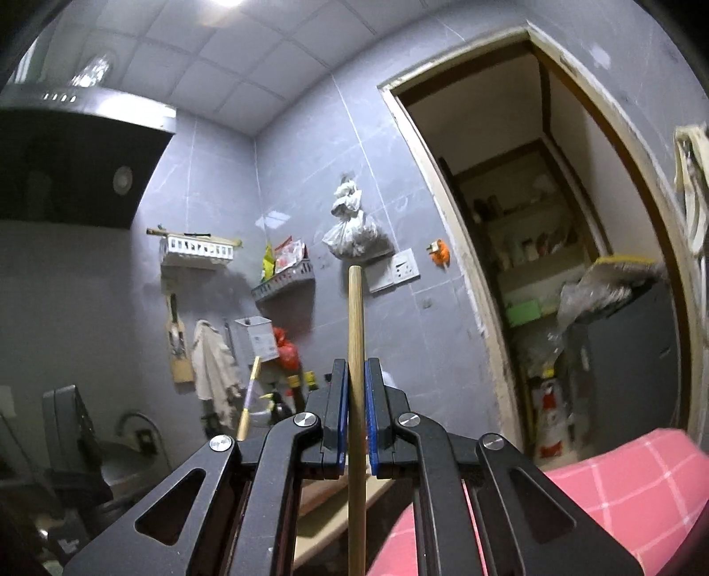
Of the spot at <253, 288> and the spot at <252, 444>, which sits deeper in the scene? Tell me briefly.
The spot at <253, 288>, by depth.
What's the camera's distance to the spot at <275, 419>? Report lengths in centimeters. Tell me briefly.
The camera is 80.4 cm from the spot at <275, 419>.
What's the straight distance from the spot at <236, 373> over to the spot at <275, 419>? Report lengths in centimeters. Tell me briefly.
Approximately 20.3 cm.
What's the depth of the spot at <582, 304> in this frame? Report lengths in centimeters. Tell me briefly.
Looks like 84.5 cm.
